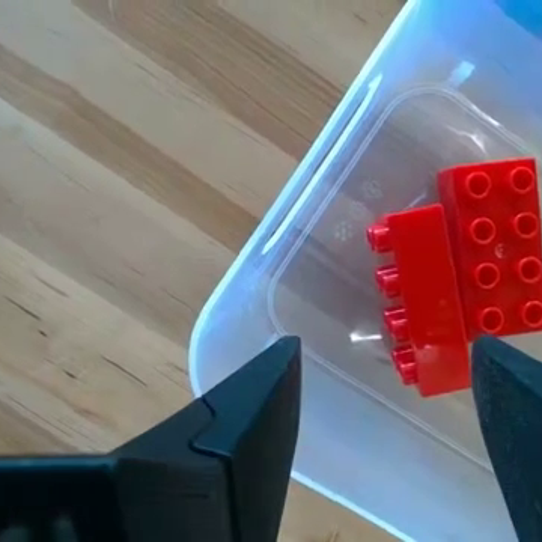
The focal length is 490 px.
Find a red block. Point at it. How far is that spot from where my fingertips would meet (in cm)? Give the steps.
Where the fingertips would meet: pixel (392, 355), depth: about 10.9 cm
Red block: pixel (488, 190), depth: about 17.1 cm
Forward = object depth - fingertip depth = 17.1 - 10.9 = 6.2 cm
Right of the fingertips: about 4.0 cm
Down from the fingertips: about -4.7 cm
Total distance = sqrt(forward^2 + right^2 + down^2) = sqrt(6.2^2 + 4.0^2 + (-4.7)^2) = 8.7 cm
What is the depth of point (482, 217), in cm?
17.2
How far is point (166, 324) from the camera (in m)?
0.20
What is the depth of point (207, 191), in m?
0.19
